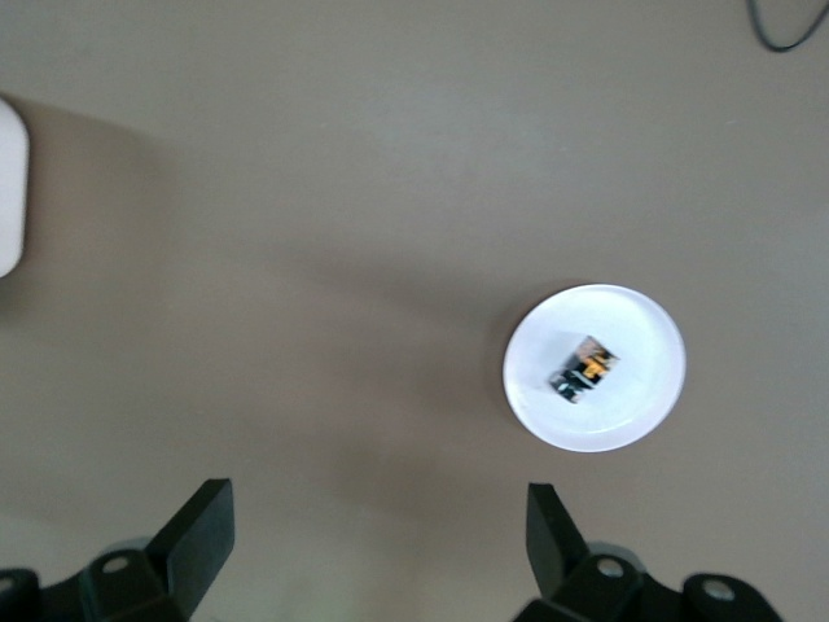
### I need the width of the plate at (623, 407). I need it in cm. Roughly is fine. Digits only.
19

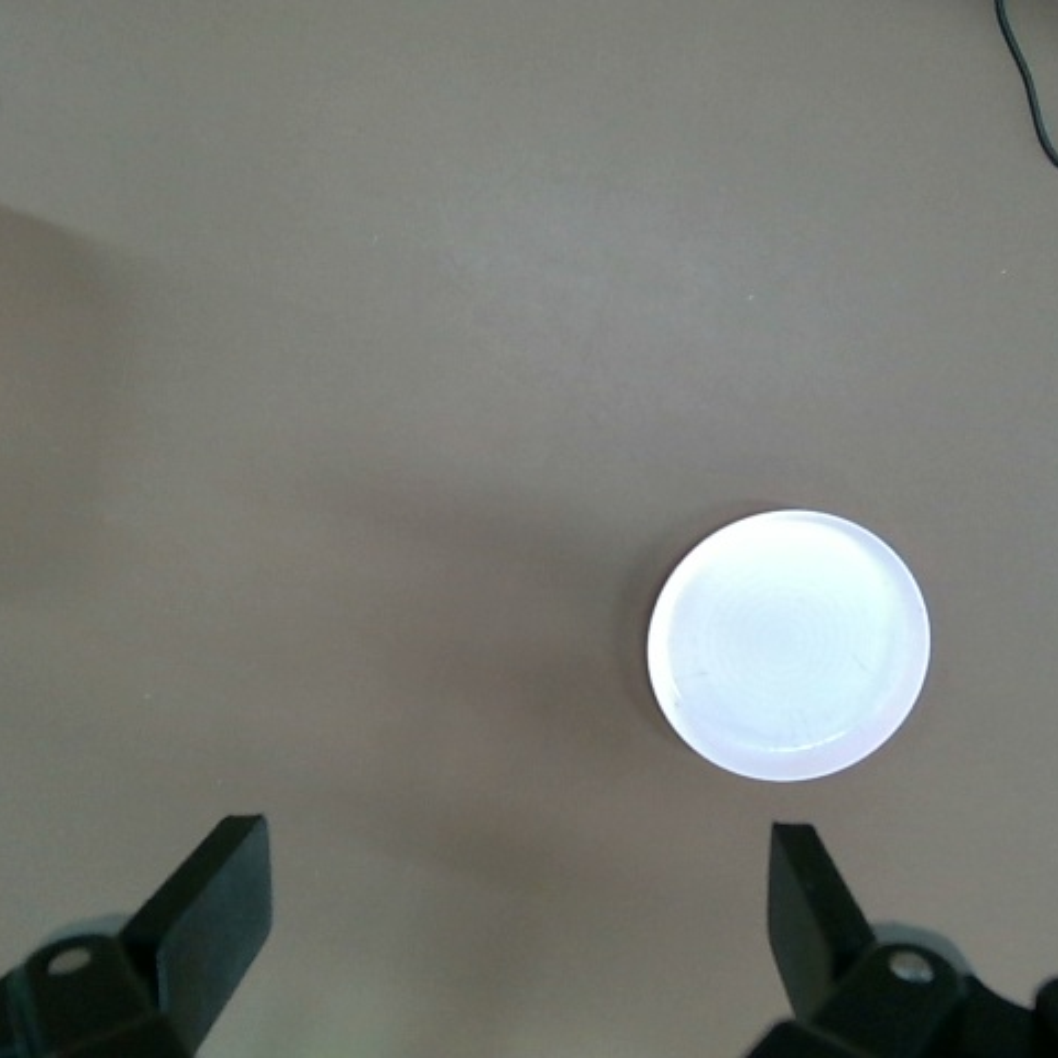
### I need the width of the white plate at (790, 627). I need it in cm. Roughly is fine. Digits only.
19

